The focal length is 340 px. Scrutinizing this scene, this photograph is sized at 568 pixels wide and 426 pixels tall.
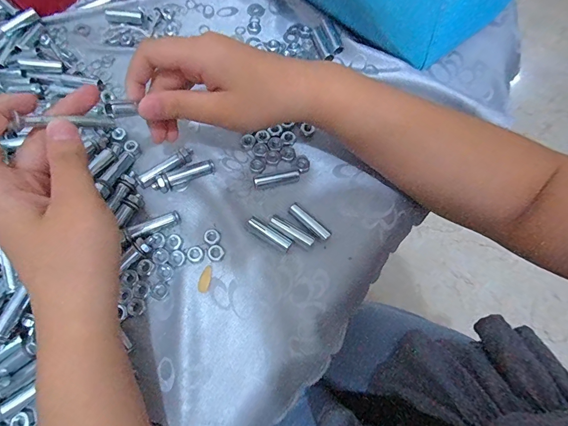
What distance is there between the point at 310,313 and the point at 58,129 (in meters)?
0.211

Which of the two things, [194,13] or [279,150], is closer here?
[279,150]

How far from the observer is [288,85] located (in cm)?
22.9

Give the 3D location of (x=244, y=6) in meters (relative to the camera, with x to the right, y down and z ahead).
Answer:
(-0.045, -0.229, 0.370)

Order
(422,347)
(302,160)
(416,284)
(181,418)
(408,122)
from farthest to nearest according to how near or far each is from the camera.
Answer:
1. (416,284)
2. (422,347)
3. (302,160)
4. (408,122)
5. (181,418)

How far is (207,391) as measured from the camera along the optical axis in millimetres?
235

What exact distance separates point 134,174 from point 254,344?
170 millimetres

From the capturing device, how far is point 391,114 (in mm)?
254

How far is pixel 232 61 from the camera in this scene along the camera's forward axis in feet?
0.701

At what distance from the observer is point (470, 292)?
41.72 inches

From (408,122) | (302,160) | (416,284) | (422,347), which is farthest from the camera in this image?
(416,284)

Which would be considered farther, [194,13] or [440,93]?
[194,13]

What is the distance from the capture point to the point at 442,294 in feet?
3.501

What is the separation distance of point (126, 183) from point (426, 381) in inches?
14.87

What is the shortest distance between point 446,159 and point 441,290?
914 mm

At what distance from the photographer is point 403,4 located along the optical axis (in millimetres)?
296

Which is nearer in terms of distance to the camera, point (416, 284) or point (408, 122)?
point (408, 122)

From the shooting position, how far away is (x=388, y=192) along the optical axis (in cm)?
30.2

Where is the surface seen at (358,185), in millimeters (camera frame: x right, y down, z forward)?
(63, -24, 303)

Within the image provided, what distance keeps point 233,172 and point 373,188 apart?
123mm

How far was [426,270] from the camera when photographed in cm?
108.6

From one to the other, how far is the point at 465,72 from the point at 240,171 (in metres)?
0.248

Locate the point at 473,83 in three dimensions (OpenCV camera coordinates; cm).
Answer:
(18.4, -12.7, 35.3)
